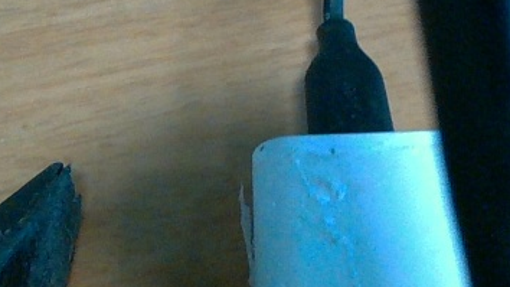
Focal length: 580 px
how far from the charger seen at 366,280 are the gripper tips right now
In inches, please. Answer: approx. 0.9 in
